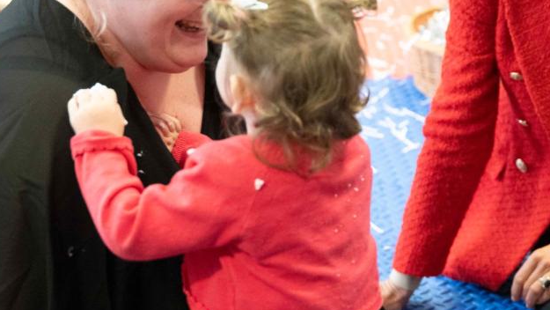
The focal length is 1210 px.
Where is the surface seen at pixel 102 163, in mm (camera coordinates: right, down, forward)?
(-193, 9, 1375)

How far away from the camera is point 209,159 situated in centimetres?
139

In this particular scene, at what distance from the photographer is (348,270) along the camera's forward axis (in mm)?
1494

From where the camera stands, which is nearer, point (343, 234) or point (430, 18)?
point (343, 234)

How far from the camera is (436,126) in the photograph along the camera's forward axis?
2.16 metres

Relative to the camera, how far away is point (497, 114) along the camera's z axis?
87.2 inches

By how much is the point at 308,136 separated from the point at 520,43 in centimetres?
79

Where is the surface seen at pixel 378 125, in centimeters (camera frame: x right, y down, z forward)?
(26, -7, 307)

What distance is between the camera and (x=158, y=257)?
140 cm

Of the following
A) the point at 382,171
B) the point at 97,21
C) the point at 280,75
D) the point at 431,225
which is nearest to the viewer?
the point at 280,75

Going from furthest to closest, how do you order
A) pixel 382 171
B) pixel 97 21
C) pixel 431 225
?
pixel 382 171 → pixel 431 225 → pixel 97 21

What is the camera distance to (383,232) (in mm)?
2597

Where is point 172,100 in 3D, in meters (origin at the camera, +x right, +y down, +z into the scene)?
(-0.15, -0.08, 1.74)

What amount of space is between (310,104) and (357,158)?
15 cm

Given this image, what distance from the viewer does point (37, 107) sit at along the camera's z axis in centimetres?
146

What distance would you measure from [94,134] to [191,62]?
0.24 m

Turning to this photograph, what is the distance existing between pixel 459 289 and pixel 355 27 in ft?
3.77

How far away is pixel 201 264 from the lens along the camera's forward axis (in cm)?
150

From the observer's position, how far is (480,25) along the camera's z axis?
2078 millimetres

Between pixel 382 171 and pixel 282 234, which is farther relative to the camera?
pixel 382 171

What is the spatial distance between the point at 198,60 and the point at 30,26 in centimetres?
22

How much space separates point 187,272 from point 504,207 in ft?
2.92

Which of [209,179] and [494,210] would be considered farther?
[494,210]
